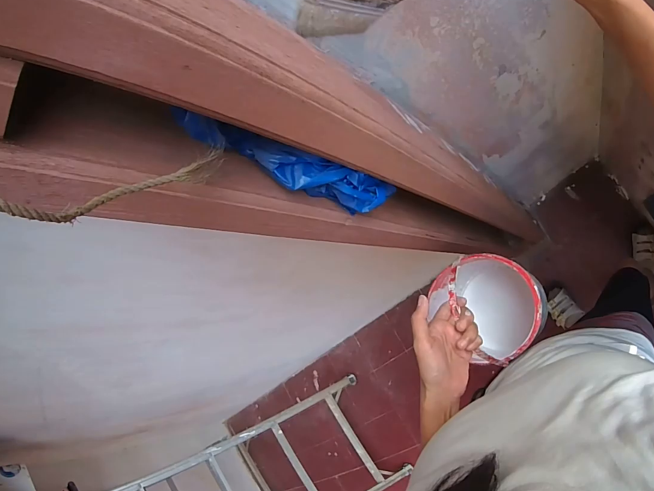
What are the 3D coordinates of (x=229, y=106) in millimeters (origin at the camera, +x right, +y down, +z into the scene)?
(-58, -77, 195)

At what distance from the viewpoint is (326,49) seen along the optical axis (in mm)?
320

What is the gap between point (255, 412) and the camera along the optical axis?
2.18m

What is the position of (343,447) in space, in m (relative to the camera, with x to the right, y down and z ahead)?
(0.041, 1.002, 1.649)

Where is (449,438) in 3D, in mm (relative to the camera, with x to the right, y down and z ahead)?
(96, 165, 270)

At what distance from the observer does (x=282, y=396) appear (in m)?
1.98

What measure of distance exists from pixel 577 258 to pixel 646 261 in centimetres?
28.3

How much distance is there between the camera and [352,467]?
1620mm

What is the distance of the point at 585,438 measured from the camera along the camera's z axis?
0.16 metres

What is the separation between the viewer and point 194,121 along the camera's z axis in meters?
0.25

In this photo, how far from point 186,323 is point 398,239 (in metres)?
0.48

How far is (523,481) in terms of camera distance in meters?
0.16

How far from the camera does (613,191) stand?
1.00 metres

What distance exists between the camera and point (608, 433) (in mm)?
148
